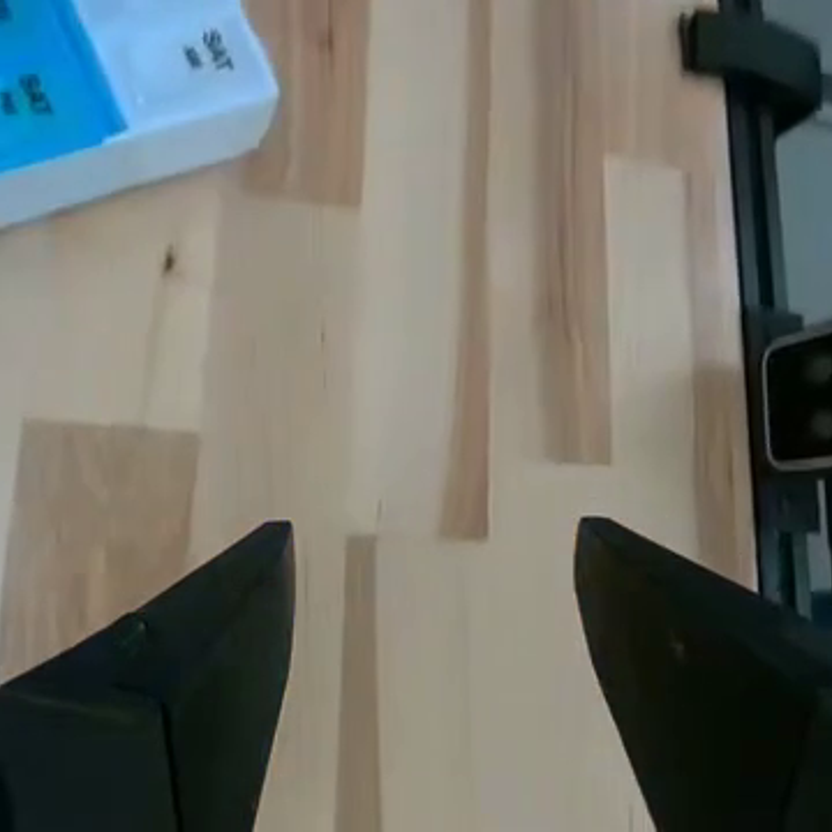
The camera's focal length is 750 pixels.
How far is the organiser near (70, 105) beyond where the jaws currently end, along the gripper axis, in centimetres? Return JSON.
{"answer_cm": 10.2}

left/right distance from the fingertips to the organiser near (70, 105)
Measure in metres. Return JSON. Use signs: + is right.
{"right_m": -0.086}

